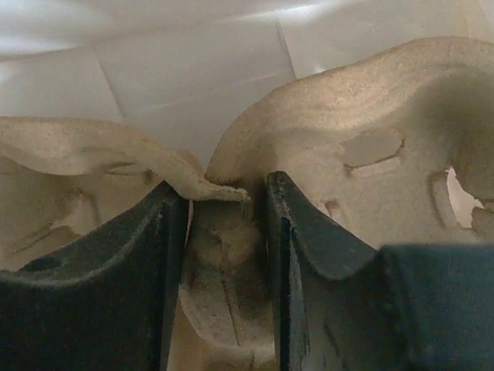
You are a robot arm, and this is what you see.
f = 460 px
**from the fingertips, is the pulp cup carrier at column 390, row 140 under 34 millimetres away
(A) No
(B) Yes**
(A) No

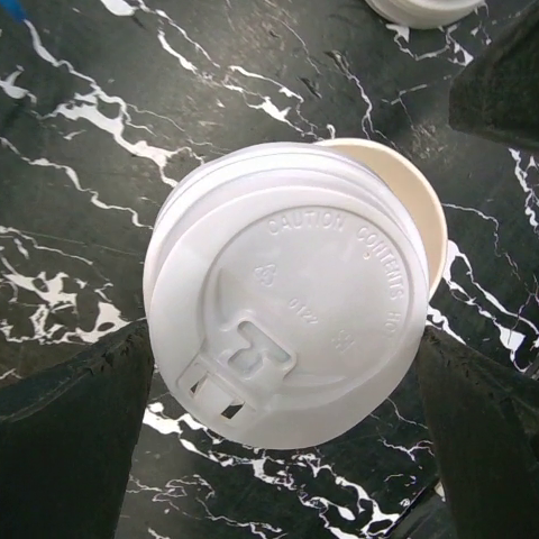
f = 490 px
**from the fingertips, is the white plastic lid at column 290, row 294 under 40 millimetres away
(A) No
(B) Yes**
(B) Yes

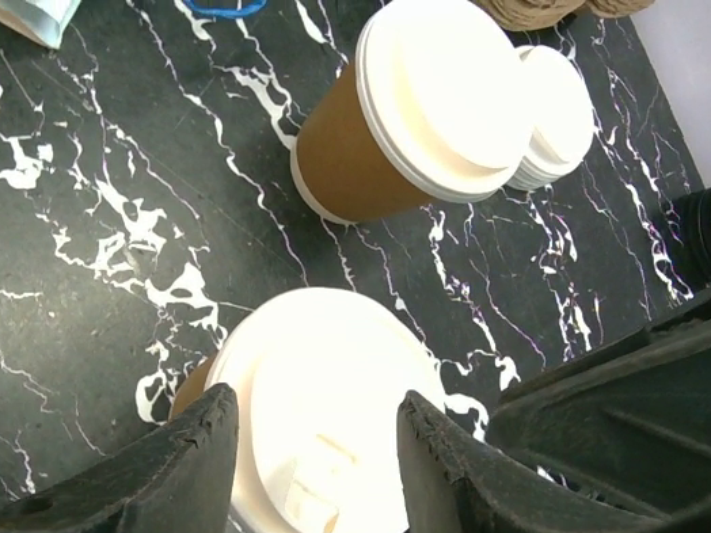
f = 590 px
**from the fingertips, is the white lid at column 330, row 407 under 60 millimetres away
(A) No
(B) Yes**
(B) Yes

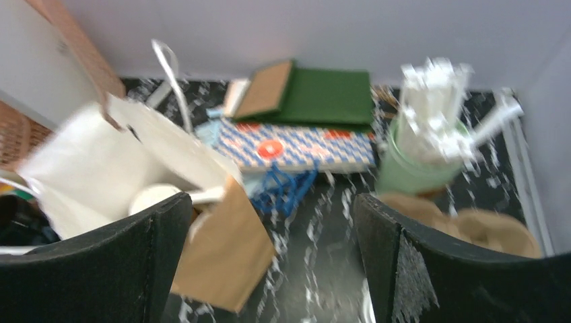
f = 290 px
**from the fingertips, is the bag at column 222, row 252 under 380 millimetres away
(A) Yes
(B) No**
(A) Yes

